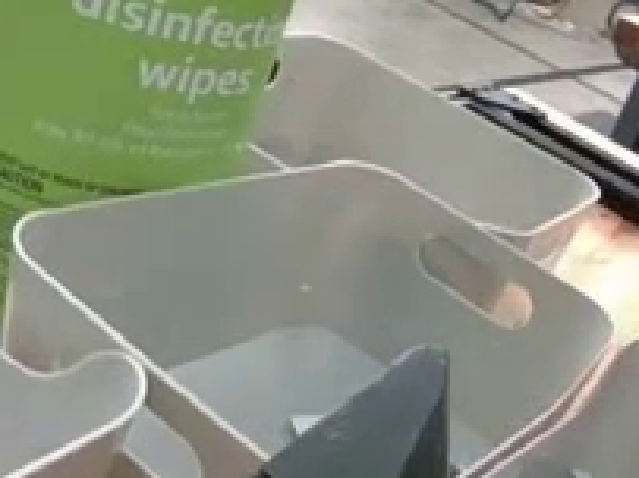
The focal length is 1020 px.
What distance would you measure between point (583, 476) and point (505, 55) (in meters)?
3.794

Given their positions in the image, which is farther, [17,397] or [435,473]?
[17,397]

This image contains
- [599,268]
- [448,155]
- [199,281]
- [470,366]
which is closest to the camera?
[199,281]

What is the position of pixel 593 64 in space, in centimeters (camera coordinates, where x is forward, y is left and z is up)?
(441.5, -122.2, 77.9)

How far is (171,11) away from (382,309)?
0.178m

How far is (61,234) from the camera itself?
323mm

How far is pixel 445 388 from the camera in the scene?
0.096 m

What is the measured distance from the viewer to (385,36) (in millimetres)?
3736

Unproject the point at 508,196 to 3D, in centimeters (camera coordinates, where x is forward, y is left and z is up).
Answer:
(55.3, -10.5, 2.3)

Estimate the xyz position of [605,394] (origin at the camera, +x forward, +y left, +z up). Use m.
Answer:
(0.380, -0.110, -0.060)

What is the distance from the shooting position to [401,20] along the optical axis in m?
4.003

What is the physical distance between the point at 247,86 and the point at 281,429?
129 millimetres

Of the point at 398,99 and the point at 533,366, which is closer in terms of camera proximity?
the point at 533,366

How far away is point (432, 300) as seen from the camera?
0.435 m

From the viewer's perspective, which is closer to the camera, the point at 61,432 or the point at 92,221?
the point at 61,432

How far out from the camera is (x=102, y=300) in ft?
1.167

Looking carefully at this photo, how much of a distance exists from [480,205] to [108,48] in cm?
28.5

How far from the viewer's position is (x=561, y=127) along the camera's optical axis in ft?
2.809

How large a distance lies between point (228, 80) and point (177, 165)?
0.034 metres

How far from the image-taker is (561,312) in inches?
15.64

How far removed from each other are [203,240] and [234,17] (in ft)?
0.281

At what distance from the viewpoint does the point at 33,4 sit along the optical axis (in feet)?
1.066

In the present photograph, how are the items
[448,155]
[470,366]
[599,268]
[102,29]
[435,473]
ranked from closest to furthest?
[435,473], [102,29], [470,366], [448,155], [599,268]
